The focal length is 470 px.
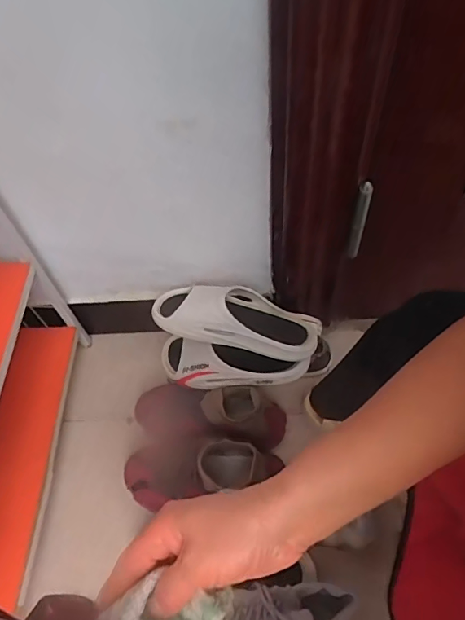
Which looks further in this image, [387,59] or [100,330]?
[100,330]

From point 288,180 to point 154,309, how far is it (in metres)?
0.297

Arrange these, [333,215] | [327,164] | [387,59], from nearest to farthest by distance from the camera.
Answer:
1. [387,59]
2. [327,164]
3. [333,215]

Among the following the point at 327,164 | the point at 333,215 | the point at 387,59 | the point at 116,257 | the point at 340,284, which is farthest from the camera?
the point at 340,284

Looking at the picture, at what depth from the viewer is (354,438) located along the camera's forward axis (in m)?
0.286

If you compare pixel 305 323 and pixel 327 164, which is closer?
pixel 327 164

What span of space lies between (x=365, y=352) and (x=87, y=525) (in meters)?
0.558

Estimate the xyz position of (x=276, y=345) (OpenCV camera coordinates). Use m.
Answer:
(0.067, 0.054, 0.713)

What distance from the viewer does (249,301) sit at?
0.793m

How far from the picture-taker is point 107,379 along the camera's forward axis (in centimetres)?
91.0

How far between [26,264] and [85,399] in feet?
0.944

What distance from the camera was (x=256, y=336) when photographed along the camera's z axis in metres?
0.716

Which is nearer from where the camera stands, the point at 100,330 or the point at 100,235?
the point at 100,235

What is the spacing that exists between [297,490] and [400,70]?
46.4 centimetres

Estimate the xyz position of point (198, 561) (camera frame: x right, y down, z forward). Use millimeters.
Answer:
(-20, 144, 264)

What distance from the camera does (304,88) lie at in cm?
51.1

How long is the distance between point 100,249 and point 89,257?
0.088 ft

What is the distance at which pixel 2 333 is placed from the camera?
0.689 meters

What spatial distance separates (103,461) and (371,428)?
25.49 inches

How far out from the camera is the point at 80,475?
31.54 inches

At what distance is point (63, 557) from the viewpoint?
0.737 m

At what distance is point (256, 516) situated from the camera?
0.266 metres

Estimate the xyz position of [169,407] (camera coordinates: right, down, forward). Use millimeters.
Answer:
(-106, 165, 789)
